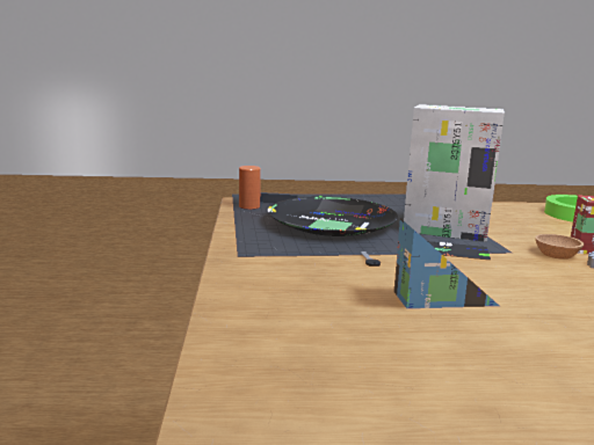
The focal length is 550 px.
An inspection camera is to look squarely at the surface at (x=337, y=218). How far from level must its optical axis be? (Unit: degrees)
90 deg
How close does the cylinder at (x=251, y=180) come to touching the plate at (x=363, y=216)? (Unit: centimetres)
4.3 cm
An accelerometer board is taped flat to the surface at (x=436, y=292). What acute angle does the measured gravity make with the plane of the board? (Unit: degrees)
0 deg
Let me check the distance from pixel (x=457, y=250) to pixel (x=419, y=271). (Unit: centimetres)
20.9 cm
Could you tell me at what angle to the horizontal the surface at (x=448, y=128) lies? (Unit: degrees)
90 deg
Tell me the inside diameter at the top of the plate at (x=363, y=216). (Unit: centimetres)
18.7 cm
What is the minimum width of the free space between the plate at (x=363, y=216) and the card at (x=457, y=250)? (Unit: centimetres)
4.9 cm
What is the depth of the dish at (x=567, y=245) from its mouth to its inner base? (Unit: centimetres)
1.5 cm
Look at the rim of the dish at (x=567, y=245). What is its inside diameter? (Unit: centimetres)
5.3 cm
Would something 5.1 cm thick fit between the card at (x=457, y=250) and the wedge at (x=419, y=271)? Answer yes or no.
yes
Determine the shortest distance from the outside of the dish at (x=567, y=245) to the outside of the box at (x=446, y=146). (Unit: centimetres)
6.1 cm
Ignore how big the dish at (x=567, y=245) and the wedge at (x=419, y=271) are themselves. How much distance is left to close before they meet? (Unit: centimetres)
16.4 cm
